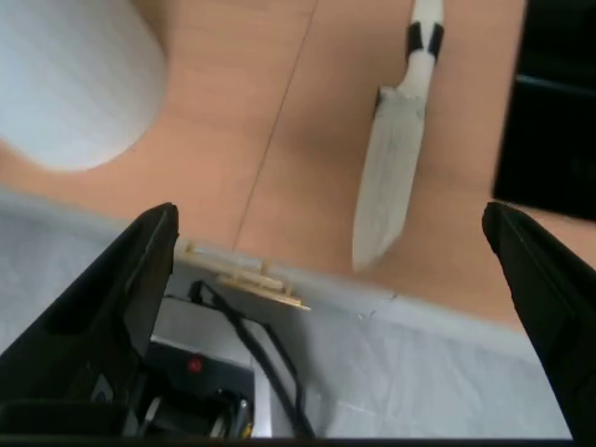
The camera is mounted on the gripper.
Which one is closer to the lens, the spot at pixel column 340, row 414 or the spot at pixel column 483, row 302, in this image?
spot at pixel column 483, row 302
What is the depth value of the spot at pixel column 52, row 150? Give it in cm.
34.6
From the camera, how far is the spot at pixel column 216, row 55? Give it in cm.
41.0
Kindly provide the distance between the spot at pixel column 52, row 150 and the spot at pixel column 329, row 51. Give it in cm.
26.9
Estimate how far from the lens the spot at pixel column 329, row 51 is. Give it in cm.
40.2
I'd like the distance from the camera to the spot at pixel column 268, row 191. Give it in cm.
37.1
Work out how far the spot at pixel column 361, row 47 is from the camera's viewpoint. Give it in cm.
39.9
